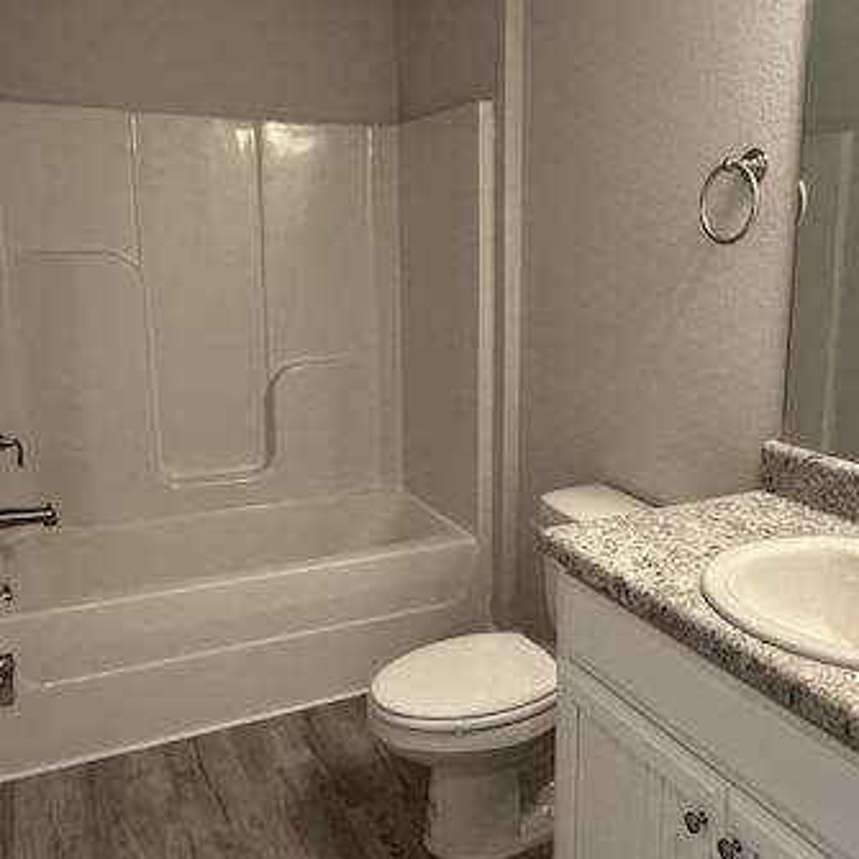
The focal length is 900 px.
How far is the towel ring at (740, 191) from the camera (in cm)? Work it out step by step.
Edges: (751, 147), (726, 248)
Actual size ≈ 20.8 cm
Apparent size = √((751 − 726)² + (248 − 147)²) = 104 px
Distance = focal length × actual size / apparent size = 900 × 20.8 / 104 = 180.0 cm
